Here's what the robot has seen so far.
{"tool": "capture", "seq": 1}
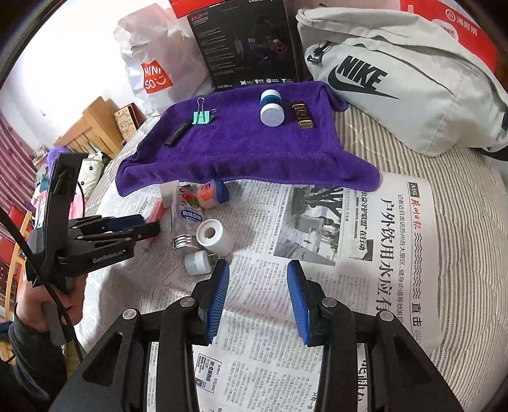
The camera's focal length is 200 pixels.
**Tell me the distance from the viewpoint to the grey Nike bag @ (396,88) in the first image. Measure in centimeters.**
about 16.6 centimetres

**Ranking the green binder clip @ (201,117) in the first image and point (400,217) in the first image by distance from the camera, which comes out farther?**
the green binder clip @ (201,117) in the first image

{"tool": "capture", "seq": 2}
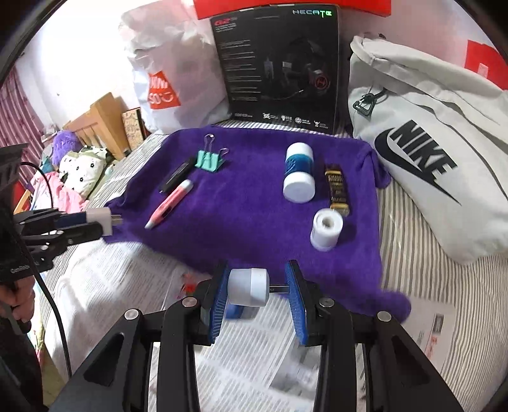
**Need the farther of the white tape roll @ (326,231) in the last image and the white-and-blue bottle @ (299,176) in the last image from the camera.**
the white-and-blue bottle

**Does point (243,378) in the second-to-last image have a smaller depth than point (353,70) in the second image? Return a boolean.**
true

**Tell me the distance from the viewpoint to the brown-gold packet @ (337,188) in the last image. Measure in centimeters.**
about 22.0 centimetres

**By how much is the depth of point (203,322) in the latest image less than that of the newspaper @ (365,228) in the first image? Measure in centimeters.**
10.6 centimetres

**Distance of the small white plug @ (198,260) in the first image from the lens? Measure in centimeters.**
about 17.6 centimetres

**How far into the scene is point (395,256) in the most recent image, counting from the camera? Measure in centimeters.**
about 17.4 centimetres

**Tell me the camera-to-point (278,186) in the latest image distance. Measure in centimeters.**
about 24.6 centimetres

